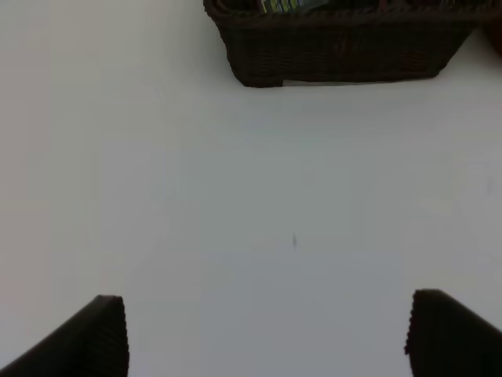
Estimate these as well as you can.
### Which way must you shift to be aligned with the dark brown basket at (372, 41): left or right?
right

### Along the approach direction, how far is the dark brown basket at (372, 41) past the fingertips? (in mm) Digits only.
400

